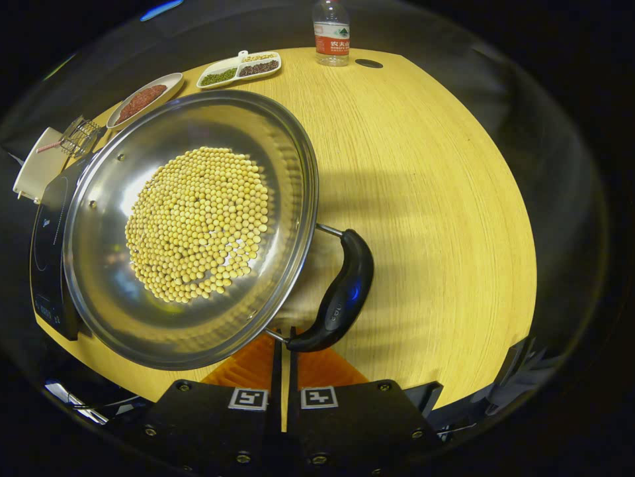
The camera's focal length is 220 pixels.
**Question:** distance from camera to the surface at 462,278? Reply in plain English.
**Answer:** The surface at 462,278 is at a depth of 16.9 cm.

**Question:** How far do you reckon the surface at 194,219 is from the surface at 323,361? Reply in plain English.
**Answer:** The surface at 194,219 and the surface at 323,361 are 17.0 cm apart.

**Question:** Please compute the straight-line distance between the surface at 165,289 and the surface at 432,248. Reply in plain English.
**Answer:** In the real scene, the surface at 165,289 and the surface at 432,248 are separated by 25.4 cm, point to point.

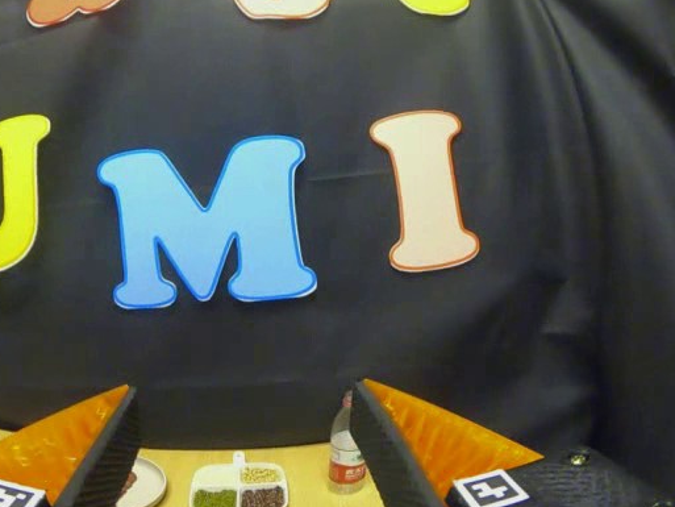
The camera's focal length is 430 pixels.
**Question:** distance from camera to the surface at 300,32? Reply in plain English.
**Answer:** The surface at 300,32 is at a depth of 62.9 cm.

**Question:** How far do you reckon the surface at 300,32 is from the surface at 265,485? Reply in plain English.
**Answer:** The surface at 300,32 and the surface at 265,485 are 86.0 cm apart.

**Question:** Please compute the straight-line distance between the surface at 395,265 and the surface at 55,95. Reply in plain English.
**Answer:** In the real scene, the surface at 395,265 and the surface at 55,95 are separated by 68.5 cm, point to point.

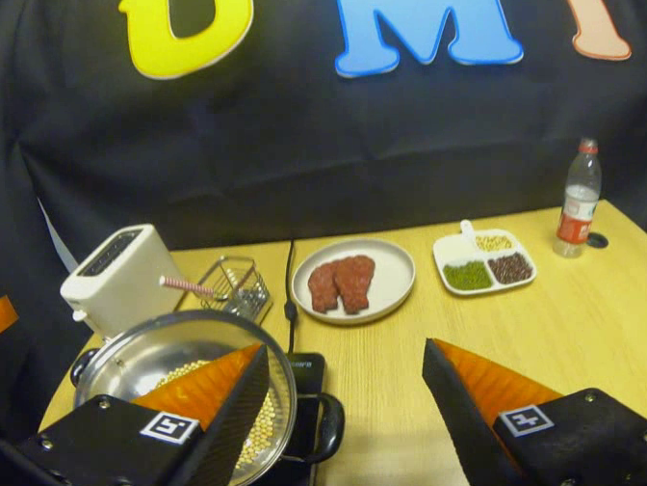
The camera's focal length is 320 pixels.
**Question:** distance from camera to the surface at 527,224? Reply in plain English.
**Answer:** The surface at 527,224 is at a depth of 52.4 cm.

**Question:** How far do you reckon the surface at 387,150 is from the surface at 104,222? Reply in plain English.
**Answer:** The surface at 387,150 and the surface at 104,222 are 80.2 cm apart.

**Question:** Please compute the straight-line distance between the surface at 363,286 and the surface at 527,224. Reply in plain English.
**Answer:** In the real scene, the surface at 363,286 and the surface at 527,224 are separated by 36.8 cm, point to point.

